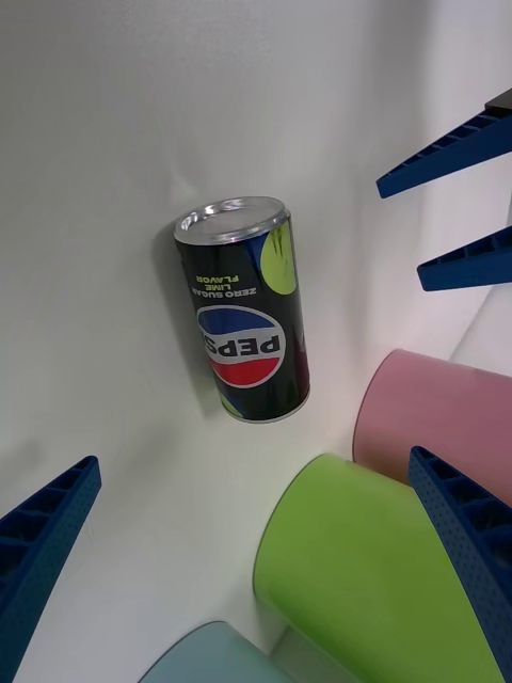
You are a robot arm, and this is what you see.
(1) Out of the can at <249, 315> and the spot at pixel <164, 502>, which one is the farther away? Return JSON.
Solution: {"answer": "spot at pixel <164, 502>"}
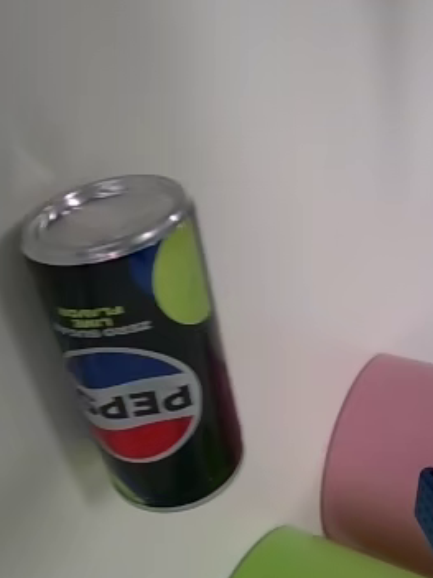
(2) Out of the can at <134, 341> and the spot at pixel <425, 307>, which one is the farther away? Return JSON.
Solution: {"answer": "spot at pixel <425, 307>"}
